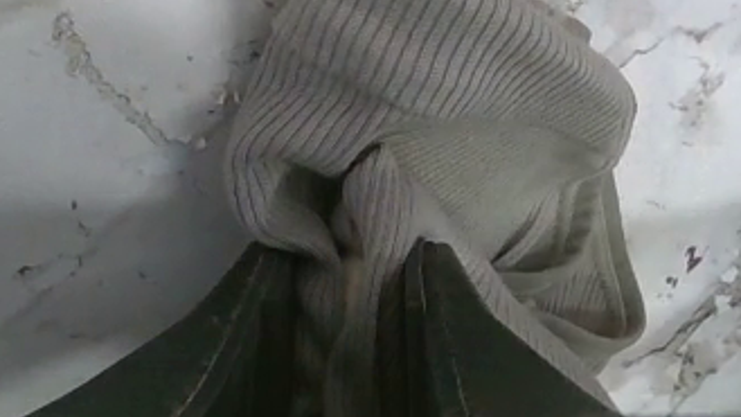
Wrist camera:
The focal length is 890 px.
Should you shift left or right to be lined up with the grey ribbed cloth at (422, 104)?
right

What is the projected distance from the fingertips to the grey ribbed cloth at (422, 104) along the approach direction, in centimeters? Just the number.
1.3

